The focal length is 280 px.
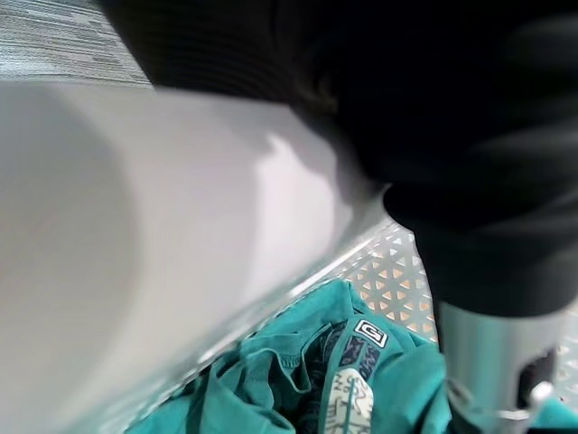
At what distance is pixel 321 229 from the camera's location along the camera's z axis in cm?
7.7

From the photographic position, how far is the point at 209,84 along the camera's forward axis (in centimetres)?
5.9

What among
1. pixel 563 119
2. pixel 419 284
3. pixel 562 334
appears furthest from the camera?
pixel 419 284

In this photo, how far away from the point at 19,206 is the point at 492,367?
103 millimetres

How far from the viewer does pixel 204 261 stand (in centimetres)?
6.8

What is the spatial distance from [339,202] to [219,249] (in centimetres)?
3.2

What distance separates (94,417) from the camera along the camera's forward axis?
71 mm

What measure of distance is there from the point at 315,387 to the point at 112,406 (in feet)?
0.46

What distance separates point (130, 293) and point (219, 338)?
0.099ft

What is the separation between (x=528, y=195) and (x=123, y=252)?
0.250ft

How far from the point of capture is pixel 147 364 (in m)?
0.07

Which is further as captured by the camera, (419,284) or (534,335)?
(419,284)

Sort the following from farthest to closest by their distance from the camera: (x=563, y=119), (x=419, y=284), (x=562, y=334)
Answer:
(x=419, y=284)
(x=562, y=334)
(x=563, y=119)

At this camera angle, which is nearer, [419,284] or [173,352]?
[173,352]

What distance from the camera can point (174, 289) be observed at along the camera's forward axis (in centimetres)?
6.7

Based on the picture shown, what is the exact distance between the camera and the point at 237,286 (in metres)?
0.08

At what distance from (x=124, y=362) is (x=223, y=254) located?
34 millimetres

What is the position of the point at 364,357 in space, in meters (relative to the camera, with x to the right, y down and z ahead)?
(0.040, 0.072, 0.164)

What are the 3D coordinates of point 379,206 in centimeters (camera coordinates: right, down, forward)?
(2.3, -0.7, 7.8)

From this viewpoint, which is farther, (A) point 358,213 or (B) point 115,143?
(A) point 358,213

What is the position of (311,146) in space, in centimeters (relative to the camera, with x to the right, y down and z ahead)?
(0.4, -1.9, 6.3)

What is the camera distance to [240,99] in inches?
2.34

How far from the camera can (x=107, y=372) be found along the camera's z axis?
65 mm
